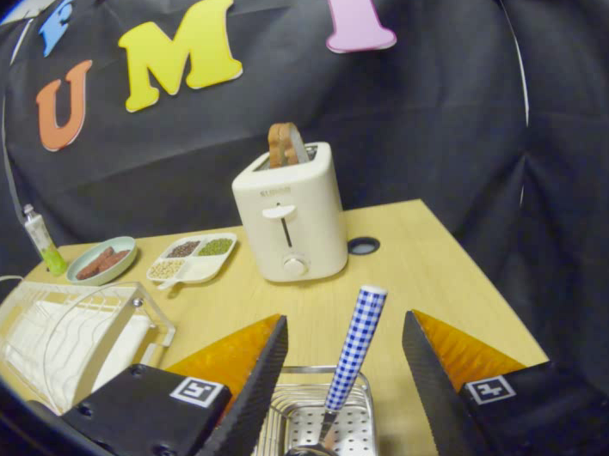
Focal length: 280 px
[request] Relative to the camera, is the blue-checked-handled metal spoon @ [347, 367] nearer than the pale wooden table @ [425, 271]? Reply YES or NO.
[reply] YES
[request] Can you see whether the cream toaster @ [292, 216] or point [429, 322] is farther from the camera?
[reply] The cream toaster @ [292, 216]
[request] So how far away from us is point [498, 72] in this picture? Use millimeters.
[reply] Approximately 433 millimeters
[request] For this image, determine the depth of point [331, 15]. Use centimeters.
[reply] Approximately 43.0 centimeters
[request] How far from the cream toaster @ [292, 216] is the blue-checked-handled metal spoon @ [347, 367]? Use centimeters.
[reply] Approximately 21.7 centimeters
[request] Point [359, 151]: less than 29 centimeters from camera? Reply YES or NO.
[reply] NO
